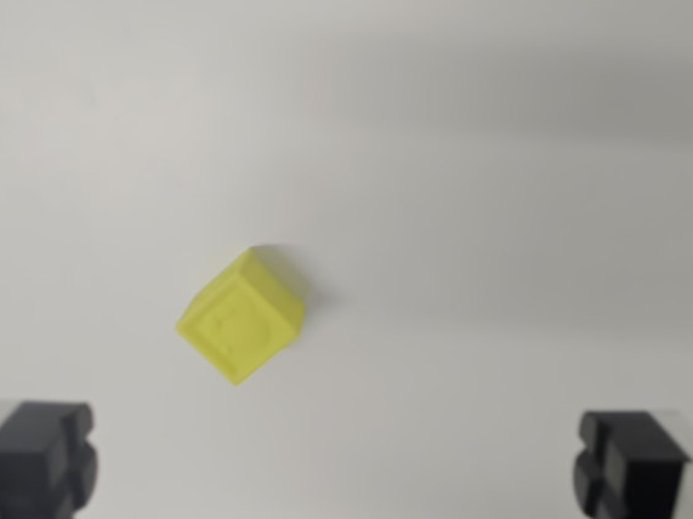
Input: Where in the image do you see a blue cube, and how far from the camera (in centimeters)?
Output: I don't see any blue cube in this image.
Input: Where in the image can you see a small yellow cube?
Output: (244, 315)
